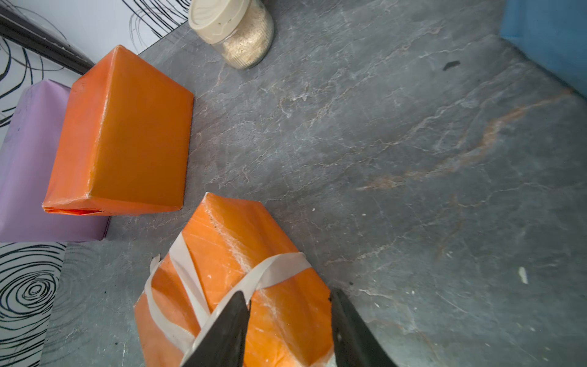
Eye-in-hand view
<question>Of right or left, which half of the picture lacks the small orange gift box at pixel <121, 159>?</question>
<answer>right</answer>
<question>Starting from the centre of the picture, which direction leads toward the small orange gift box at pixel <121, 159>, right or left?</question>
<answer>left</answer>
